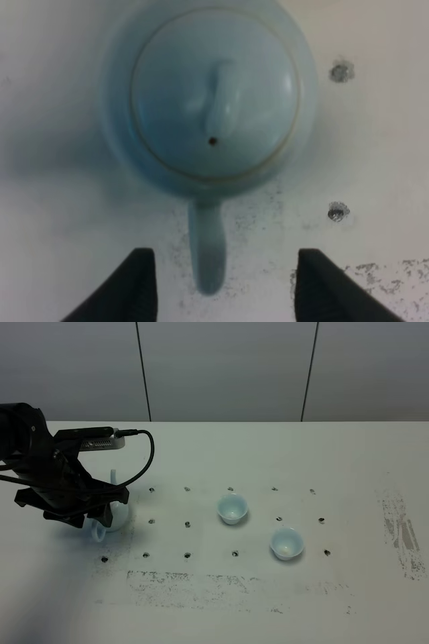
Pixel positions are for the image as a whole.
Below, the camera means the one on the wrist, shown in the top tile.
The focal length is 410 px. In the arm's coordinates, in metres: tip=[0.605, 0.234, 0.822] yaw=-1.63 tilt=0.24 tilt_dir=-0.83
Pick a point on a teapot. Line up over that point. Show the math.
Teapot: at (214, 100)
Spot straight below the gripper: (222, 246)
Error right in the picture ~ -0.004 m
Error up in the picture ~ 0.050 m
Picture right, in the arm's axes = (cos(yaw), sin(yaw)) = (cos(-1.63), sin(-1.63)) = (-0.059, -0.998)
Picture up, in the arm's axes = (-sin(yaw), cos(yaw)) = (0.998, -0.059)
Move = error right * picture right + error up * picture up = -0.004 * (-0.059, -0.998) + 0.050 * (0.998, -0.059) = (0.050, 0.001) m
New position = tip + move = (0.605, 0.234) + (0.050, 0.001) = (0.655, 0.235) m
Distance to move = sqrt(0.050**2 + 0.001**2) = 0.050 m
Lined up before moving (within 0.02 m)? 0.050 >= 0.02, so no
